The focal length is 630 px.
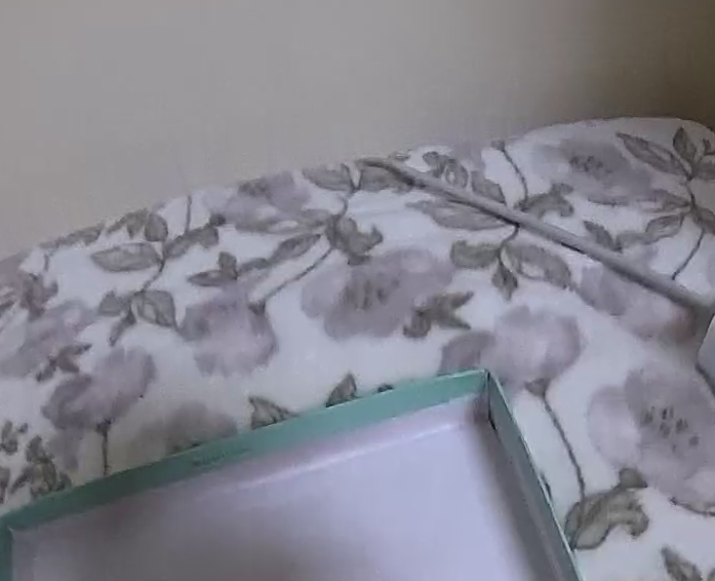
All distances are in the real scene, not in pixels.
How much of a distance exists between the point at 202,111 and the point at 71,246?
131 mm

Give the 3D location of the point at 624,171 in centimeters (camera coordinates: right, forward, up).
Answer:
(16.6, 37.7, 8.3)

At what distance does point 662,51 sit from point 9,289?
19.33 inches

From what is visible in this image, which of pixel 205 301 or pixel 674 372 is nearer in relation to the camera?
pixel 674 372

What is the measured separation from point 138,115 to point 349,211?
0.162 metres

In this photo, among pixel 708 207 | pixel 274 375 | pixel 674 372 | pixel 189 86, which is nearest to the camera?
pixel 674 372

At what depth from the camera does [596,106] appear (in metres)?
0.429

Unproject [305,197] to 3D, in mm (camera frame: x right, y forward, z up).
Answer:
(-34, 403, 60)

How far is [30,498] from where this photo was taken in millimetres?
282

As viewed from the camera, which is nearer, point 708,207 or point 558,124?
point 708,207

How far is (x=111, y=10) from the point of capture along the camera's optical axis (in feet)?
1.160

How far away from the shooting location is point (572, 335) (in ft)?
0.953

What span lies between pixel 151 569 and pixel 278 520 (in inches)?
2.40

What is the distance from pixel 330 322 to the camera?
1.053 feet

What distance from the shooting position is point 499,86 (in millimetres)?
417

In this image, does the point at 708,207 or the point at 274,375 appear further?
the point at 708,207

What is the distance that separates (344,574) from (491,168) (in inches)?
10.49

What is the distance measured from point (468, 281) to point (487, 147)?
12.9 cm

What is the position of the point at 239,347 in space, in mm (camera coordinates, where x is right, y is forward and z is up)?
(-61, 322, -28)

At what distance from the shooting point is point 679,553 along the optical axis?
0.207 m

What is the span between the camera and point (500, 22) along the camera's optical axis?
0.388 meters

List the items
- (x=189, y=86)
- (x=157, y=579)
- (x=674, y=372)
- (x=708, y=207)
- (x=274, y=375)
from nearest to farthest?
(x=157, y=579)
(x=674, y=372)
(x=274, y=375)
(x=708, y=207)
(x=189, y=86)

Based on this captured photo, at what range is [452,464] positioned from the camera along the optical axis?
0.824ft
